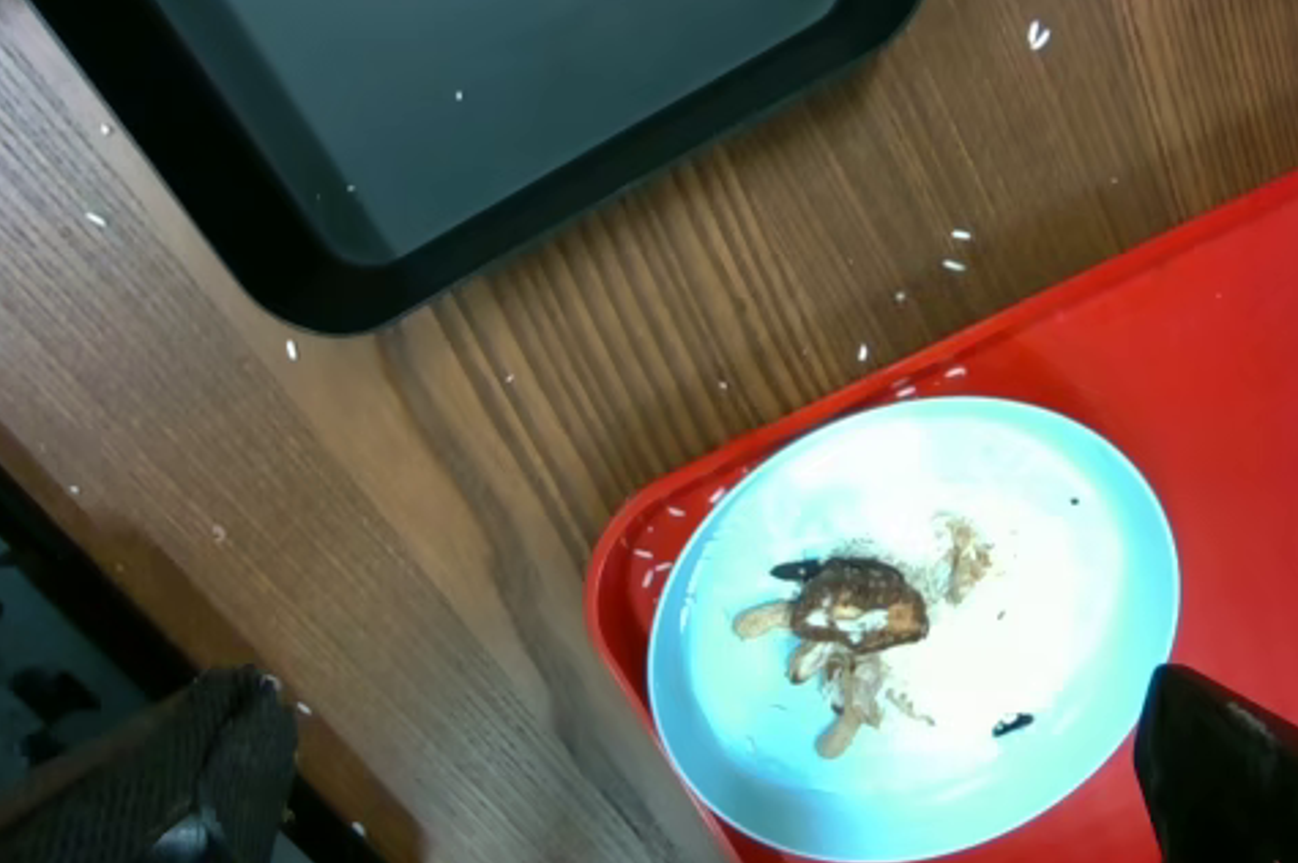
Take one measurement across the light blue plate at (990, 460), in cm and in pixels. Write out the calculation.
Real span ~ 18.1 cm
Opposite edges: (654, 630), (1173, 630)
Apparent span = 1173 - 654 = 519 px
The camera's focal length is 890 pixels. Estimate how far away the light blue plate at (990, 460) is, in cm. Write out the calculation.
Distance from the camera = focal length * real span / apparent span = 890 * 18.1 / 519 = 31.0 cm
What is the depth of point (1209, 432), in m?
0.310
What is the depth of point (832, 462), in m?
0.287
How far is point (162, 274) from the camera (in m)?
0.252
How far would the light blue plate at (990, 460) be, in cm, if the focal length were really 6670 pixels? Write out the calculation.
Distance from the camera = focal length * real span / apparent span = 6670 * 18.1 / 519 = 232.6 cm
